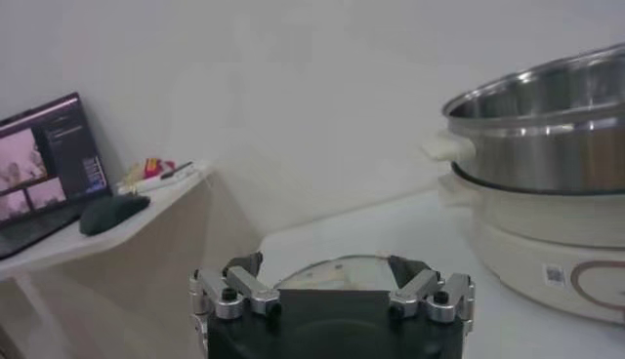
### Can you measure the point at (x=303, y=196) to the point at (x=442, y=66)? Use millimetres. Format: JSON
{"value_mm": 400}

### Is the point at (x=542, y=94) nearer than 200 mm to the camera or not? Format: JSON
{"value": false}

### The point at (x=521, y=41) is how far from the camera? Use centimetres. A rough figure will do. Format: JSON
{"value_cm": 60}

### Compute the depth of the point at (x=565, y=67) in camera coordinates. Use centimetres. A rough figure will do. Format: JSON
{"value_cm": 43}

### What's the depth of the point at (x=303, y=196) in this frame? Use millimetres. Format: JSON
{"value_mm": 747}

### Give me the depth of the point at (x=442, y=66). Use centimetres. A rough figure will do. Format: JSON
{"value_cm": 63}

